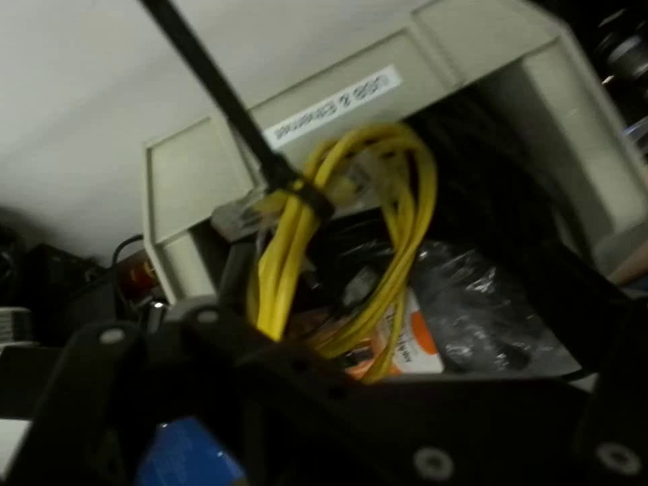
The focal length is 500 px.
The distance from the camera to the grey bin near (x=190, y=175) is 26 cm.
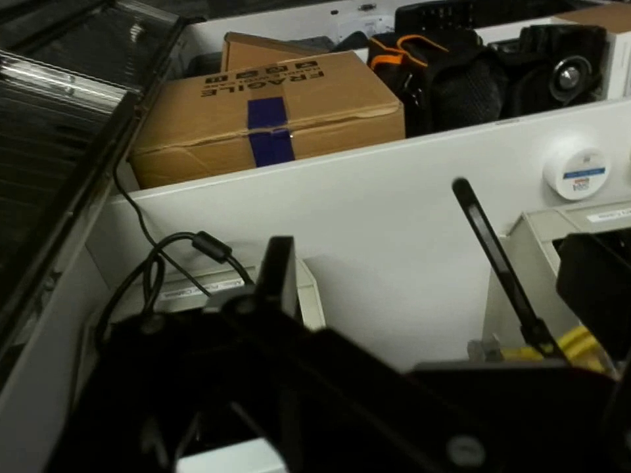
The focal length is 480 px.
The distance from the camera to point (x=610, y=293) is 12 cm.
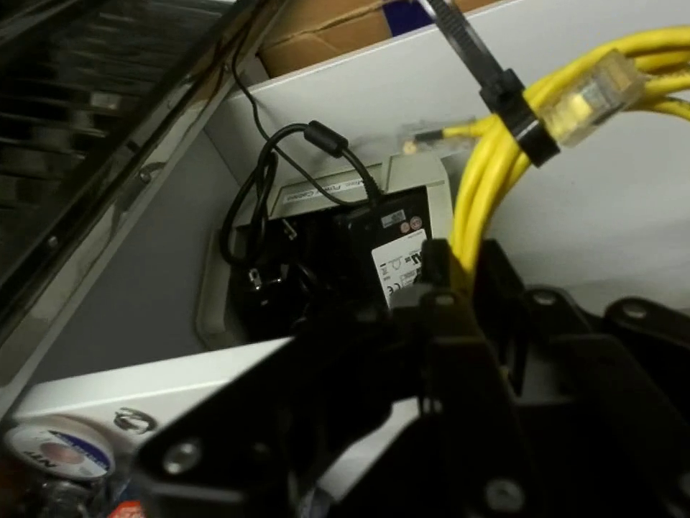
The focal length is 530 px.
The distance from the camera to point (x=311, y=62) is 58 cm.
